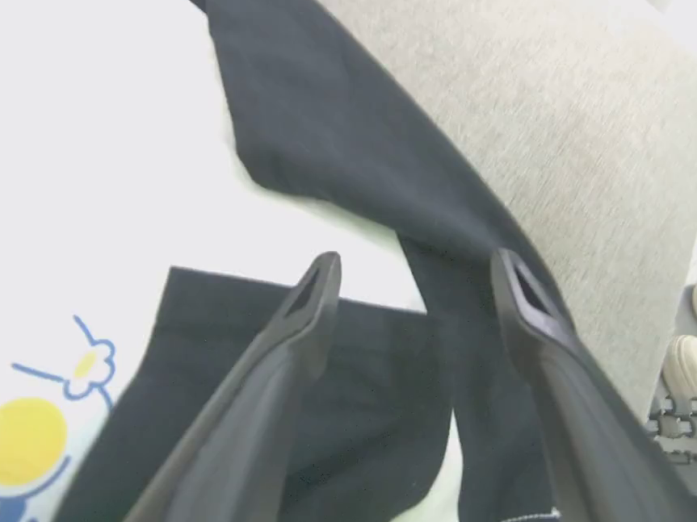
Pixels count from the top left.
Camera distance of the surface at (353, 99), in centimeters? approximately 19 cm
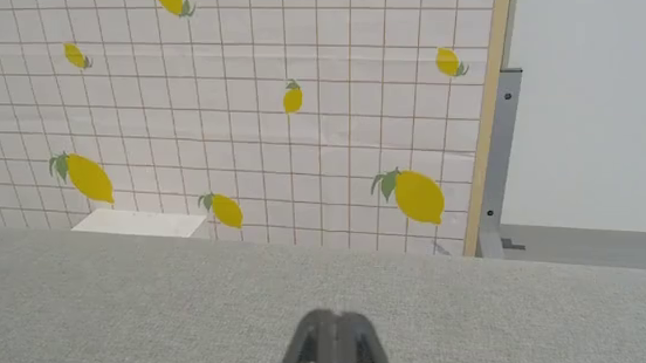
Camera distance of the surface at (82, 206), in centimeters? approximately 108 cm
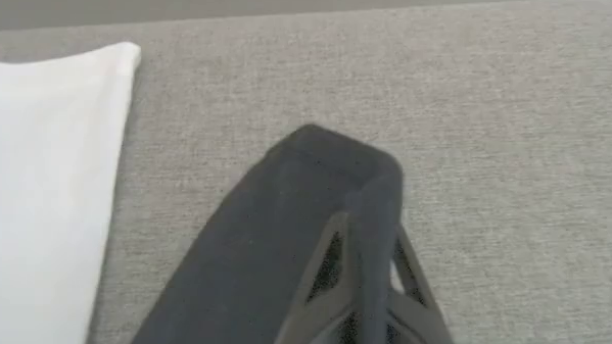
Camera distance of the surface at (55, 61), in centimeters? approximately 20 cm
